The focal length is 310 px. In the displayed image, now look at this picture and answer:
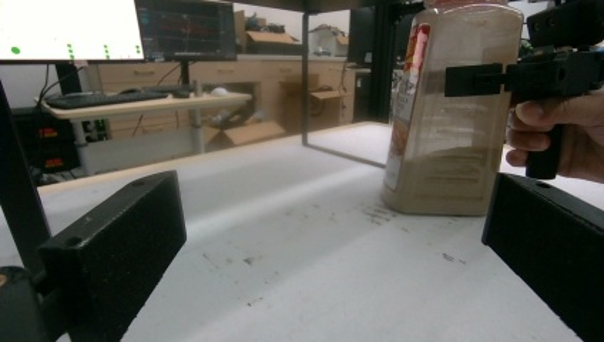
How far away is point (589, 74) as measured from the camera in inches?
8.16

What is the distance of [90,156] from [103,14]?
60.4cm

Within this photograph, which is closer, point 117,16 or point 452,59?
point 452,59

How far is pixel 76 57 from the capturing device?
1298 millimetres

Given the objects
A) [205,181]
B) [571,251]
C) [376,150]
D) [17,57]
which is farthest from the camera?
[17,57]

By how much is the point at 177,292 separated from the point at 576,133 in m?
0.35

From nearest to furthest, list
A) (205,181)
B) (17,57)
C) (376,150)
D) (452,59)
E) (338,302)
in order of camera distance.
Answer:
(338,302)
(452,59)
(205,181)
(376,150)
(17,57)

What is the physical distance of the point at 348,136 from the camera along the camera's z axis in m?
0.59

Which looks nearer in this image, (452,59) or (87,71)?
(452,59)

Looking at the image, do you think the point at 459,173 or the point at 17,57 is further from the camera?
the point at 17,57

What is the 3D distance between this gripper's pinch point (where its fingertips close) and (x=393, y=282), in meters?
0.12

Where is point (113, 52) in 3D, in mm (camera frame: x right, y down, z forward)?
(-823, -520, 1336)

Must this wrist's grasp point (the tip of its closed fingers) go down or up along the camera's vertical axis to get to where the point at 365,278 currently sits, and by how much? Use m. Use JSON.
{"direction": "down", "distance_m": 0.064}

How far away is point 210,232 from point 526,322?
8.77 inches

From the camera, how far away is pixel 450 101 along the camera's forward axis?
257 mm

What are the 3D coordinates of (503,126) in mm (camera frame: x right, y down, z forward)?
(174, -39, 266)

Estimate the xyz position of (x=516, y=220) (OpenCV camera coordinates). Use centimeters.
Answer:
(5.2, 1.2, 7.5)

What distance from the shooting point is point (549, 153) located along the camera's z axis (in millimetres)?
280

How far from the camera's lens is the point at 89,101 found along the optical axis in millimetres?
1142

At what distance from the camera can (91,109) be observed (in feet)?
3.61

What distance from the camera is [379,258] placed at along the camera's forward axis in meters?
0.23

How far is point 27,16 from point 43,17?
4.6 cm

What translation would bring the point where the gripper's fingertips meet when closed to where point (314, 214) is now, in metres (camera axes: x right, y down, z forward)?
(0.001, 0.033, 0.177)

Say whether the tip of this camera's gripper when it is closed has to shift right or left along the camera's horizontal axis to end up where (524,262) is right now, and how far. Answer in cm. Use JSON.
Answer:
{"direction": "right", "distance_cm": 4.3}

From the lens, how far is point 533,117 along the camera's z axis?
229 millimetres

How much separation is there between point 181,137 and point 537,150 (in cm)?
142.7

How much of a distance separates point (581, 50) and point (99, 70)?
175.4 centimetres
